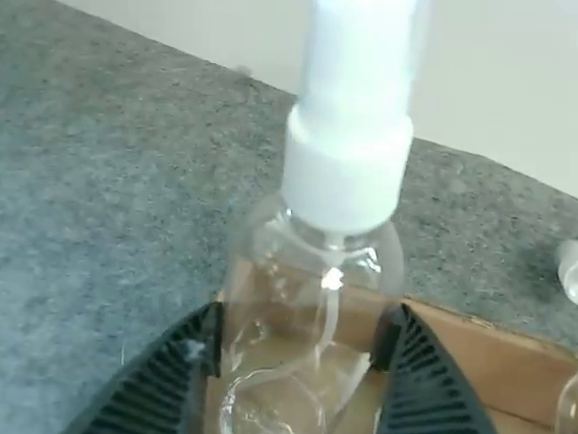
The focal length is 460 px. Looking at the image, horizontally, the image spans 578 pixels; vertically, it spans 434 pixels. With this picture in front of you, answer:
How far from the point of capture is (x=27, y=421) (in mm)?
149

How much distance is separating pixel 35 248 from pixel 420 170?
0.21 m

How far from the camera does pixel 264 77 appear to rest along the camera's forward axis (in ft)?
1.06

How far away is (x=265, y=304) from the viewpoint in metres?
0.10

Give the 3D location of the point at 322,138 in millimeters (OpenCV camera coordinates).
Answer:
(6, -14, 79)

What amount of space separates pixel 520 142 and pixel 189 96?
0.20 meters

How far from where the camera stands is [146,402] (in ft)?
0.27

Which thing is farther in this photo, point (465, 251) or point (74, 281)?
point (465, 251)

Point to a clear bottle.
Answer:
(306, 288)

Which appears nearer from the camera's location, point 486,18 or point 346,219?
point 346,219

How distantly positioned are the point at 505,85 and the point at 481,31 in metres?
0.03

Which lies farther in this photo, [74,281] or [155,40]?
[155,40]

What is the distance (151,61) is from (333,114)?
0.28m

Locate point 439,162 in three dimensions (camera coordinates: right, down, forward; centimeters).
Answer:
(9.2, -3.3, 28.2)

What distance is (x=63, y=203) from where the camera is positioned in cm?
21.9

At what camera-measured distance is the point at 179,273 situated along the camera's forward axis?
0.653ft

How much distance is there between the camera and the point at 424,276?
21.9 cm

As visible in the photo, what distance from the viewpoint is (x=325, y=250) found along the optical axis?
0.10m
